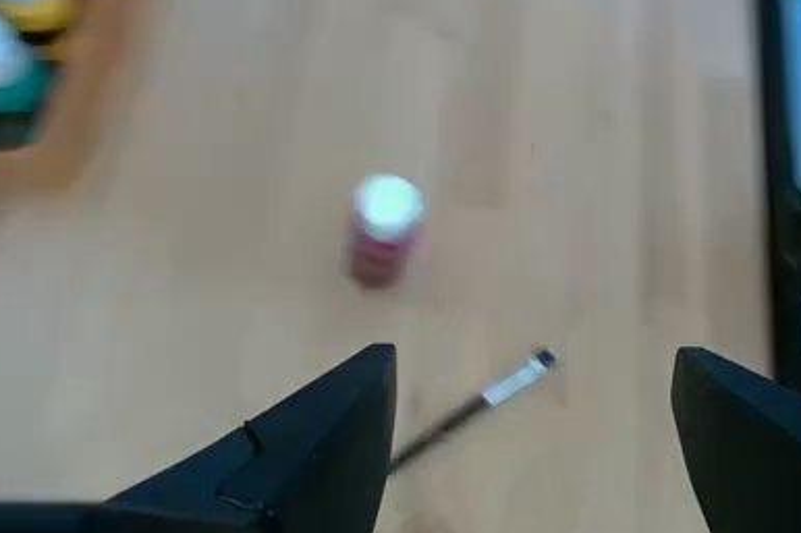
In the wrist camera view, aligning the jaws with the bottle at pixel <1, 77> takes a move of 22.6 centimetres to the left and 2.9 centimetres up.
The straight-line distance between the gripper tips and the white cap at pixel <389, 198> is 21.4 centimetres.
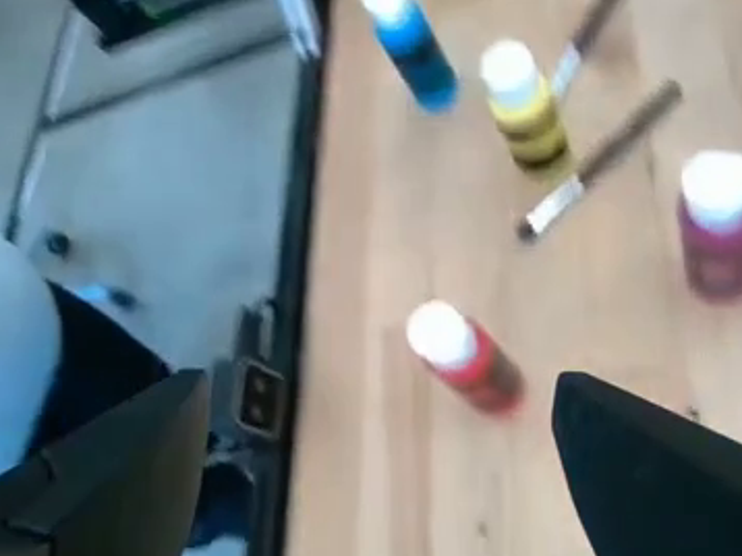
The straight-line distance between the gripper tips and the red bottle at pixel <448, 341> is 20.8 centimetres.
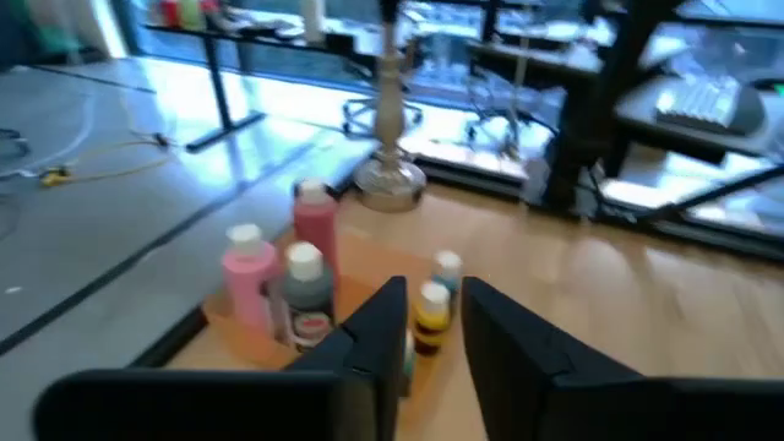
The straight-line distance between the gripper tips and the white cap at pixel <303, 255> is 24.9 centimetres.
